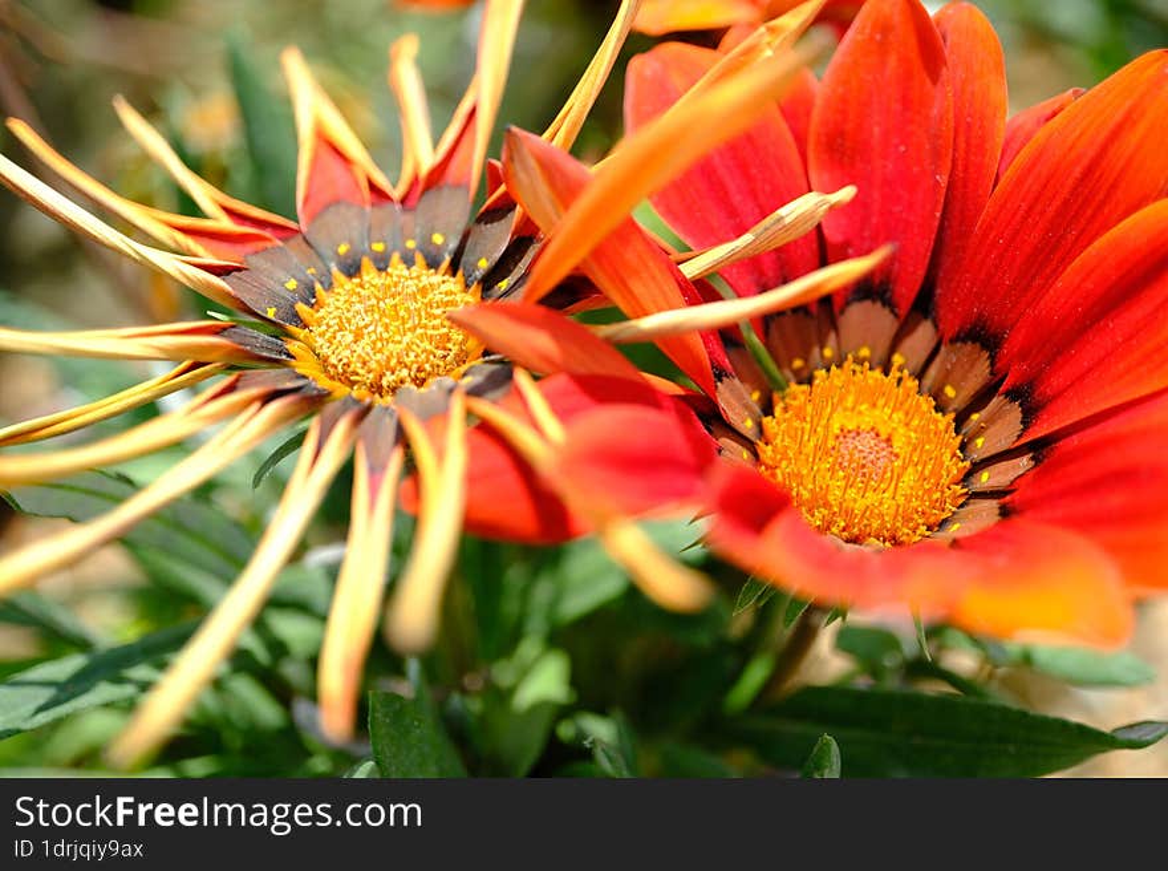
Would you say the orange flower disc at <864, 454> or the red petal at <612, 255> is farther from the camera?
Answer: orange flower disc
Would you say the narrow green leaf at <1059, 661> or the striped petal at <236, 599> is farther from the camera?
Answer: narrow green leaf
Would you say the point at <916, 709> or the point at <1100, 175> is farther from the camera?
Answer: point at <916, 709>
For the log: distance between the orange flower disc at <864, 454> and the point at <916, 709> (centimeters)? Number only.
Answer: 3.4
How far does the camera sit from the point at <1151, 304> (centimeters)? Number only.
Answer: 16.7
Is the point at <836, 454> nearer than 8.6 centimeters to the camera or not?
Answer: No.
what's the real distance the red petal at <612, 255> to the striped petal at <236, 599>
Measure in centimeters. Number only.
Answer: 4.4
